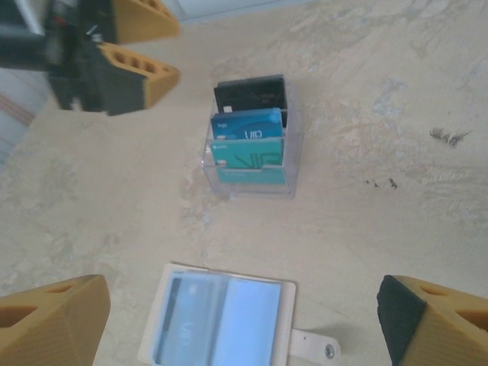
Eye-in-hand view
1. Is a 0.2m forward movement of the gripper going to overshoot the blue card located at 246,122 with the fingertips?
No
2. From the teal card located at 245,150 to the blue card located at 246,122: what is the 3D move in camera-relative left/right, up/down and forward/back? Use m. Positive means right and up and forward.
0.001, 0.033, 0.005
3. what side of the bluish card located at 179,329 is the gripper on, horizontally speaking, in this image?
right
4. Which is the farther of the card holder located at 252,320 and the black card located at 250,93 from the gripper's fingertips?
black card
